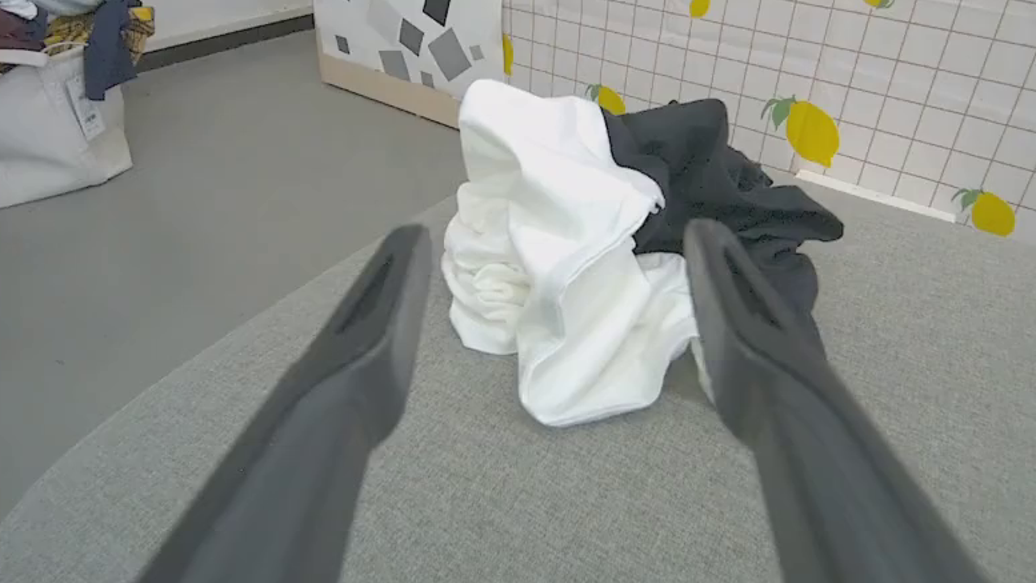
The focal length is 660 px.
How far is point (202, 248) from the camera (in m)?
1.077
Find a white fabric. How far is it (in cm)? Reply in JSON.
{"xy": [572, 303], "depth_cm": 29.9}
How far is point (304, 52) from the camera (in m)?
1.920
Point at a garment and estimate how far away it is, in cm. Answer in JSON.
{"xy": [668, 139], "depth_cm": 36.1}
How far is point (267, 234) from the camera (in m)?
1.122
